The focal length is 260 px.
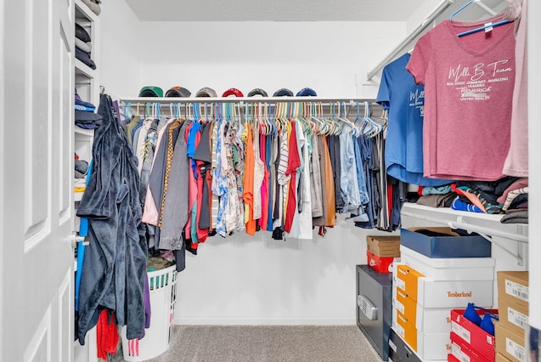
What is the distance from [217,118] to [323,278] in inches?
59.8

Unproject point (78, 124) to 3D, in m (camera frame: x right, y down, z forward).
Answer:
(-0.90, -0.26, 1.22)

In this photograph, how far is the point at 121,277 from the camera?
51.9 inches

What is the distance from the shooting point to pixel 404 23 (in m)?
2.17

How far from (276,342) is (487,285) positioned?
135cm

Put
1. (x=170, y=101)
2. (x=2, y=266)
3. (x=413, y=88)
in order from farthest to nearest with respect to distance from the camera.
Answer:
1. (x=170, y=101)
2. (x=413, y=88)
3. (x=2, y=266)

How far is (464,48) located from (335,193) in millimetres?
915

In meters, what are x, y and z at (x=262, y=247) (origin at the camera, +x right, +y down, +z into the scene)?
(-0.06, 0.55, 2.16)

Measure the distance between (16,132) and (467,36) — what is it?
145 centimetres

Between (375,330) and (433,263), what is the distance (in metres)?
0.81

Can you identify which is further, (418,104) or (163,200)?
(163,200)

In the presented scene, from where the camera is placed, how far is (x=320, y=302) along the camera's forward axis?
85.0 inches

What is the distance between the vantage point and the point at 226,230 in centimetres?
154

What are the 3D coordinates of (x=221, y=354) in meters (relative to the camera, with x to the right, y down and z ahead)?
(-0.33, 1.16, 1.75)

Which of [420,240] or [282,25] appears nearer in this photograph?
[420,240]

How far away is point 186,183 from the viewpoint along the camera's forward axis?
1.56 meters

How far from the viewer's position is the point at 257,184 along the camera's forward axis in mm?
1584

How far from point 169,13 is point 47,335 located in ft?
7.28

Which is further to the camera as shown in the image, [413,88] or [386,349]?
[386,349]

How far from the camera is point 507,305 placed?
37.3 inches

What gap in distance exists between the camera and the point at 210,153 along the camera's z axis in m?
1.55

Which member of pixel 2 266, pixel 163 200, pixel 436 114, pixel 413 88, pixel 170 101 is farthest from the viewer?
pixel 170 101

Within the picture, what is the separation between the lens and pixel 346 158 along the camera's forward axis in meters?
1.61
